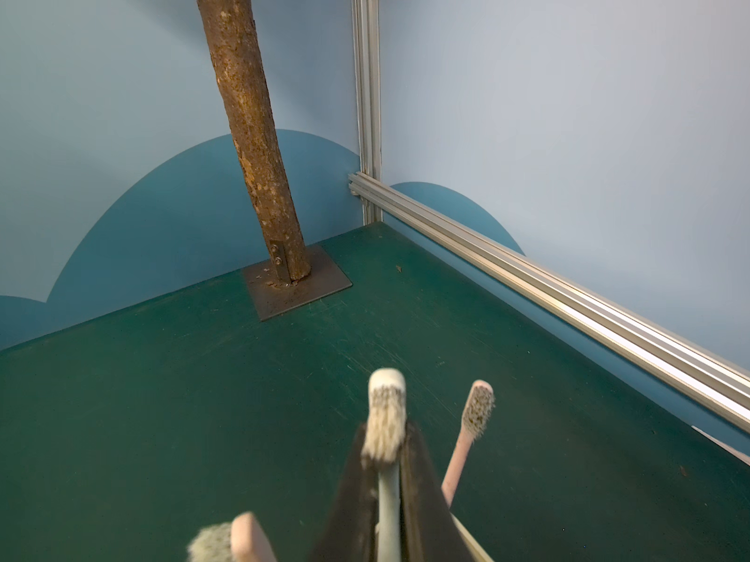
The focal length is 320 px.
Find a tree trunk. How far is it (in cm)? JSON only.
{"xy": [229, 24], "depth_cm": 32.5}
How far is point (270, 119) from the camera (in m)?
0.386
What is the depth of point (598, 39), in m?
0.305
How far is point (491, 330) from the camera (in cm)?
43.1
